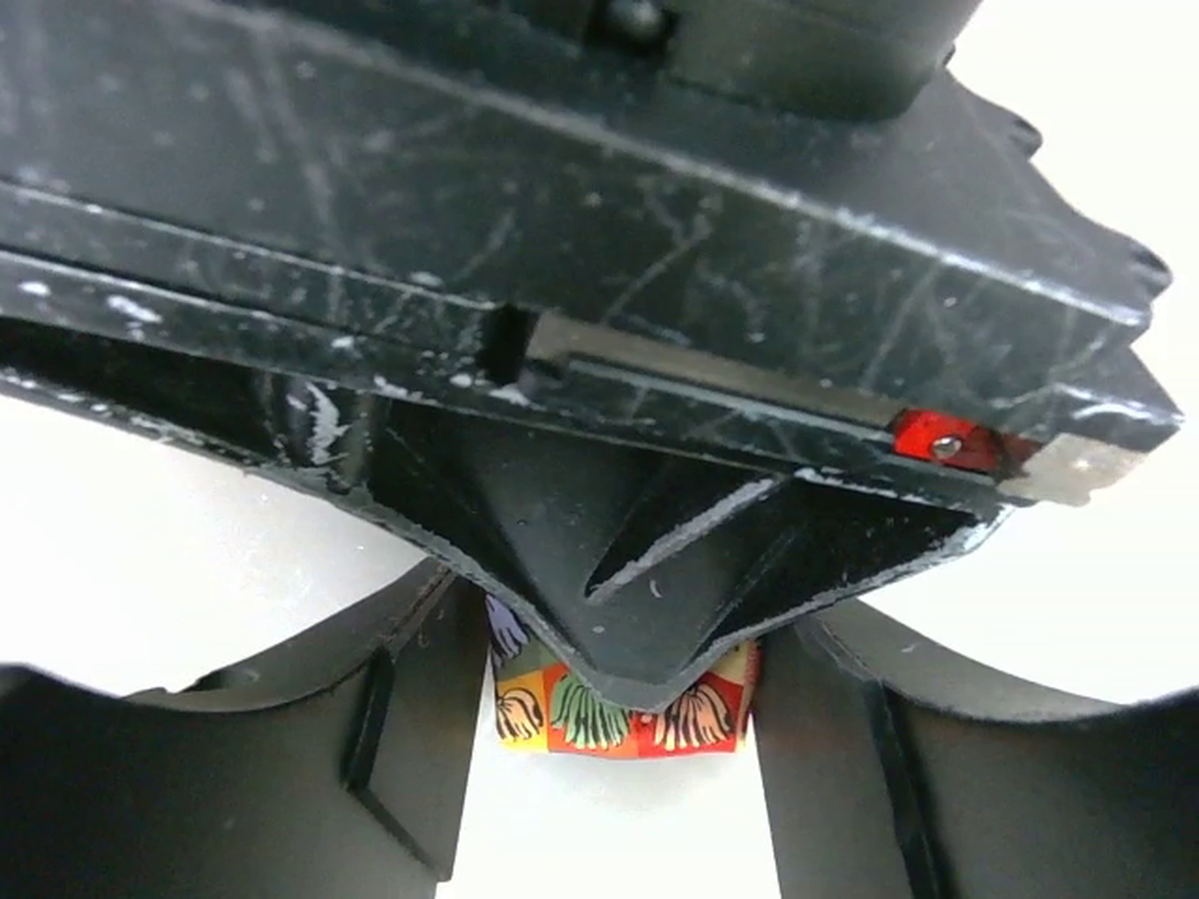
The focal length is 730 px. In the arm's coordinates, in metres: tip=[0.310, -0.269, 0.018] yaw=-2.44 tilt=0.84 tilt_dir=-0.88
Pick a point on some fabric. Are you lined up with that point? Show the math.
Fabric: at (547, 712)
Going straight down, the gripper lands at: (613, 544)
Error right in the image ≈ -0.012 m
Error up in the image ≈ -0.027 m
Image right, in the arm's axes = (cos(yaw), sin(yaw)) = (cos(-2.44), sin(-2.44)) = (-0.764, -0.645)
Image up, in the arm's axes = (-sin(yaw), cos(yaw)) = (0.645, -0.764)
Move = error right × image right + error up × image up = -0.012 × (-0.764, -0.645) + (-0.027) × (0.645, -0.764) = (-0.008, 0.028) m
Goal = tip + move = (0.310, -0.269) + (-0.008, 0.028) = (0.302, -0.241) m
Distance to move = √((-0.008)² + 0.028²) = 0.029 m
Lined up (within 0.02 m)? 0.029 ≥ 0.02, so no
